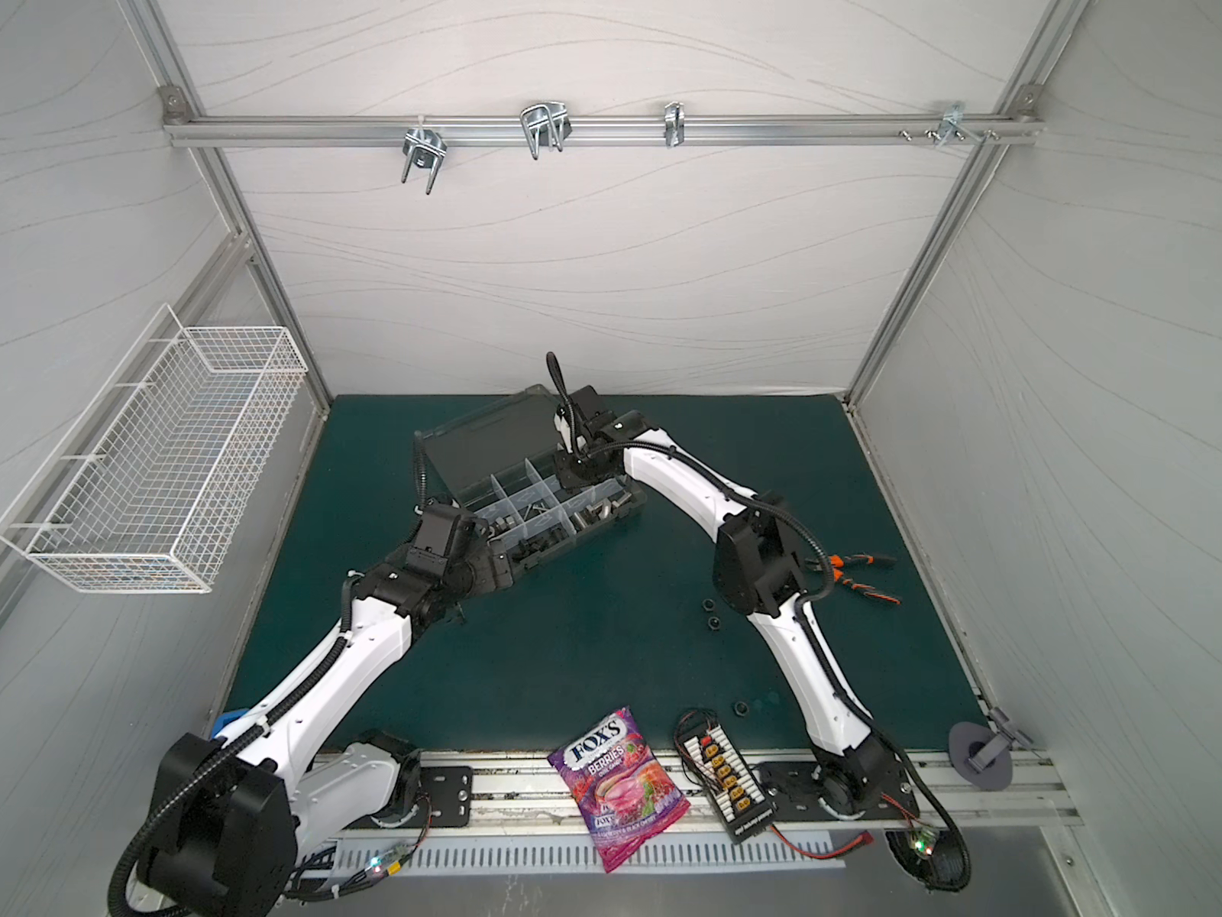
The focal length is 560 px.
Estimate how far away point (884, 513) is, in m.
1.071
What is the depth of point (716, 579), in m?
0.666
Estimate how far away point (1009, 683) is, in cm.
86.3
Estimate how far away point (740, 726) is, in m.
0.817
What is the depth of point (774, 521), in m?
0.635
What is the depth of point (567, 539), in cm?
98.5
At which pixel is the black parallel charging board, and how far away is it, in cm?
(702, 746), 77.8 cm
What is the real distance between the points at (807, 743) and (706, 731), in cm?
14.6
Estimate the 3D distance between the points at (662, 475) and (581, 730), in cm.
38.7
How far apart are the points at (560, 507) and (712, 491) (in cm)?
38.0
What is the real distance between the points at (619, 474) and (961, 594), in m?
0.681
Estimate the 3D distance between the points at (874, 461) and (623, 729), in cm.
80.2
